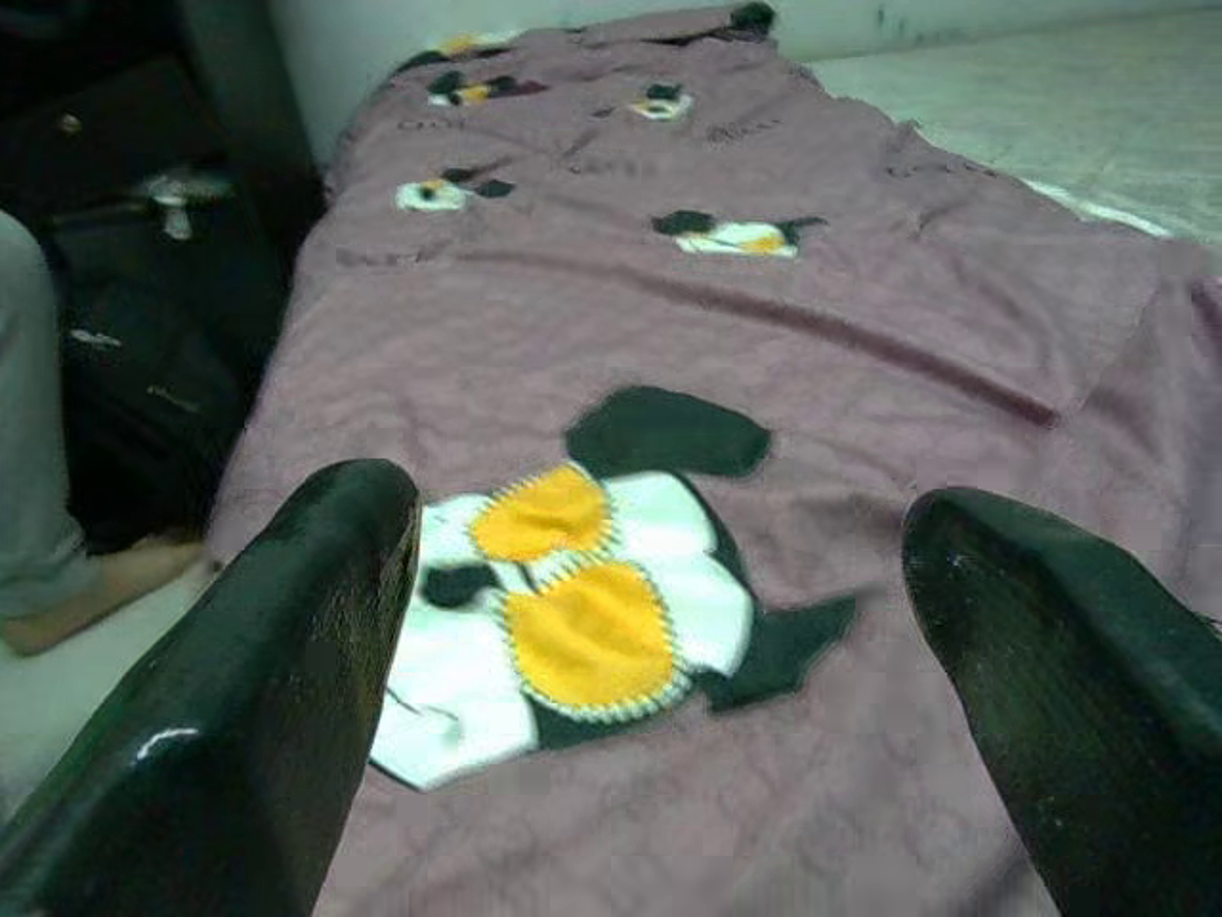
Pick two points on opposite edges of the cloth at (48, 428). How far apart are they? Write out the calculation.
Real span ≈ 36.7 cm
Endpoints: (48, 270), (48, 604)
Apparent span = 604 - 270 = 334 px
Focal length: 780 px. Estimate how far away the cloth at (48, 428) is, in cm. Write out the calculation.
Depth = focal length * real span / apparent span = 780 * 36.7 / 334 = 85.7 cm
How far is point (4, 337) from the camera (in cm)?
73.4
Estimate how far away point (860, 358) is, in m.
0.44
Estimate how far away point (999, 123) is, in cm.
90.0
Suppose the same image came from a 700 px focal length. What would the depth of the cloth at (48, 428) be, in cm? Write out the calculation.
Depth = focal length * real span / apparent span = 700 * 36.7 / 334 = 76.9 cm
